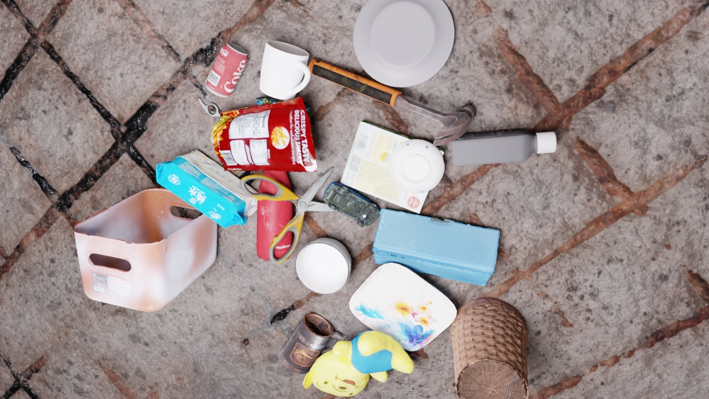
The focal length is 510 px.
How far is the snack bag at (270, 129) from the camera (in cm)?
96.4
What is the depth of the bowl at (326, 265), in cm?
105.0
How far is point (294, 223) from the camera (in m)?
0.995
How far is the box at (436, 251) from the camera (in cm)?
100.5
